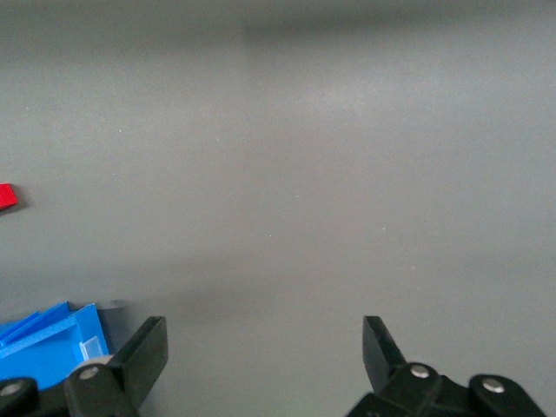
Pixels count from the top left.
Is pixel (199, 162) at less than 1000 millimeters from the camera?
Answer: yes
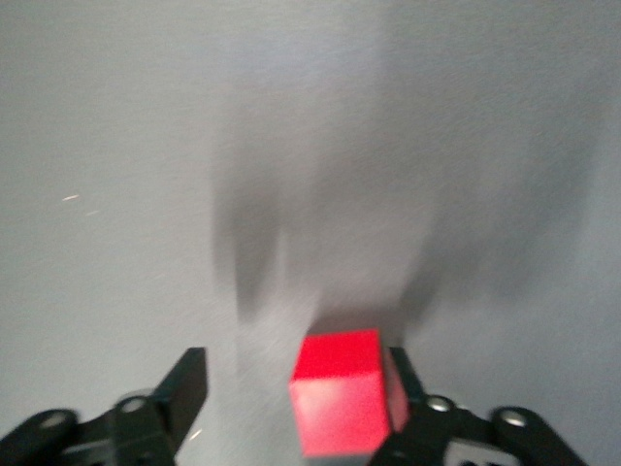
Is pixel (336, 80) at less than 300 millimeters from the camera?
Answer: yes
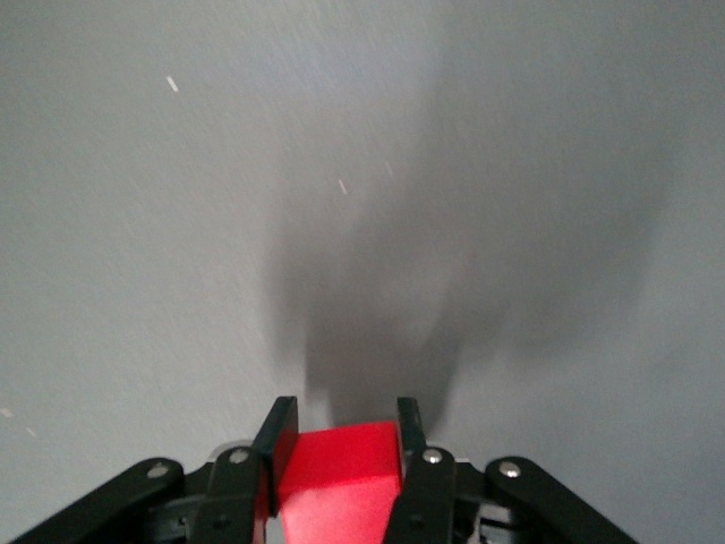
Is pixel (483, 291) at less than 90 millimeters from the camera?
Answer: no
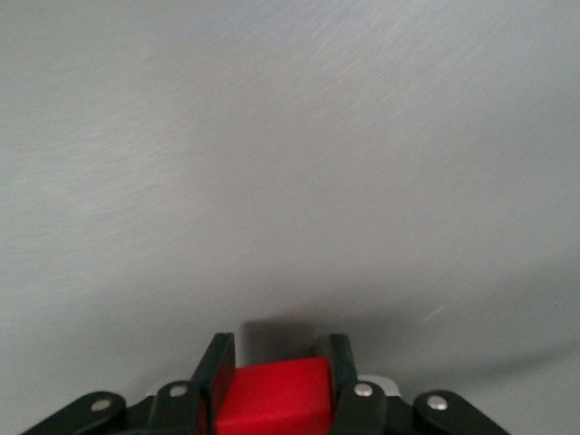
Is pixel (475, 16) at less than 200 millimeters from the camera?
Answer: yes
